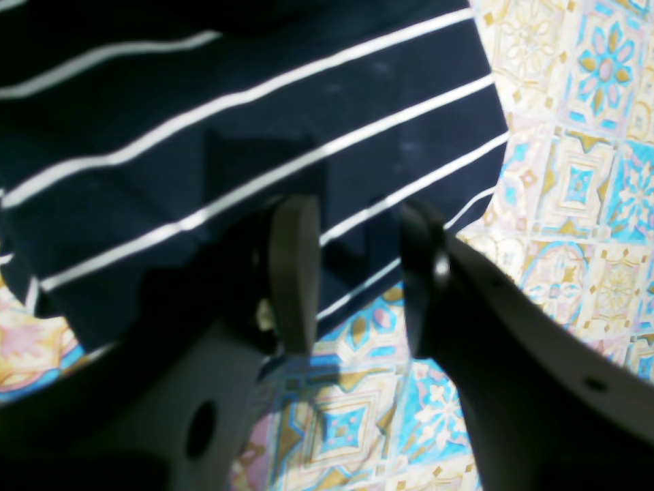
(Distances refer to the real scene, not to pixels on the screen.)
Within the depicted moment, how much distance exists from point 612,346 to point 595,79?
0.250 m

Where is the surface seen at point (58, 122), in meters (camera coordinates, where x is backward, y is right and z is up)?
(-0.145, -0.098, 0.045)

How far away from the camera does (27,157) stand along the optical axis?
142 mm

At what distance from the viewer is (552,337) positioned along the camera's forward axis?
6.2 centimetres

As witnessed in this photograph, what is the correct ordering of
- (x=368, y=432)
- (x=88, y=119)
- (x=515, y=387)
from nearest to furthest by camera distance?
(x=515, y=387) < (x=88, y=119) < (x=368, y=432)

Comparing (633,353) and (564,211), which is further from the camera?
(633,353)

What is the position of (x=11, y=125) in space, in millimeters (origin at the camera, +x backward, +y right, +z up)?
(-141, -112, 43)

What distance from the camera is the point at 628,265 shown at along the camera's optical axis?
33.1 cm

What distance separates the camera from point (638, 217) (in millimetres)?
324

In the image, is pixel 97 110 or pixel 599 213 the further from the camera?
pixel 599 213

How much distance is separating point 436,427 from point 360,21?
27.1 cm

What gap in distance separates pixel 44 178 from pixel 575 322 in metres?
0.379

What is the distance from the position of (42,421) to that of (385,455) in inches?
10.19

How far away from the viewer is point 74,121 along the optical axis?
14.6 cm

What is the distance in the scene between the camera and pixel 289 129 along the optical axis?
6.77 inches

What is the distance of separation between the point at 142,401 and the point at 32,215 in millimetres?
124

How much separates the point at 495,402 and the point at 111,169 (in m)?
0.152

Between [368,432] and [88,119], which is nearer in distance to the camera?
[88,119]

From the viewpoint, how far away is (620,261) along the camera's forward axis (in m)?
0.325

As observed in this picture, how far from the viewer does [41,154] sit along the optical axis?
0.470 feet

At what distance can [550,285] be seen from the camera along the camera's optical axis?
0.295 meters

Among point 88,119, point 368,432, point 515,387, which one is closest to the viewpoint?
point 515,387

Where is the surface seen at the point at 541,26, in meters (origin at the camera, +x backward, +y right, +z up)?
(-0.245, 0.148, 0.151)
